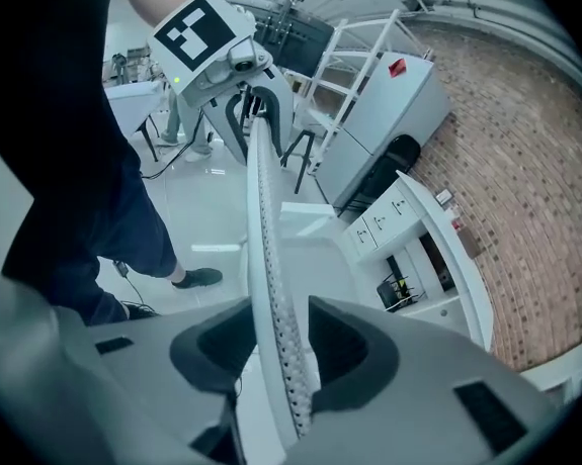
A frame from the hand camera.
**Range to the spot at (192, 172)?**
Close to 111 centimetres.

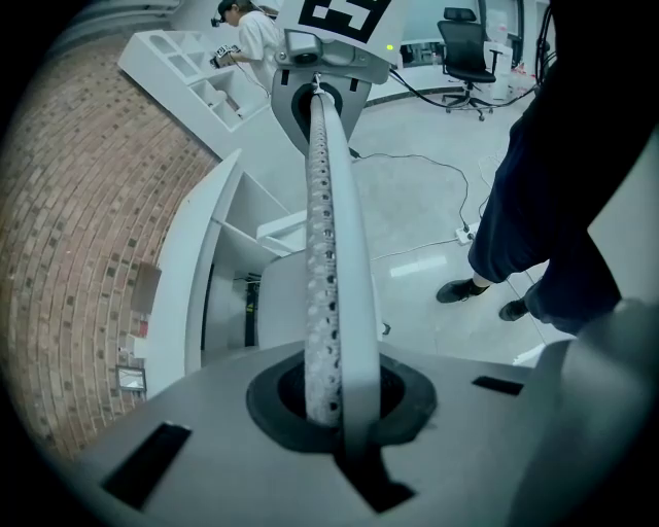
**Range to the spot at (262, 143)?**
Close to 96 centimetres.

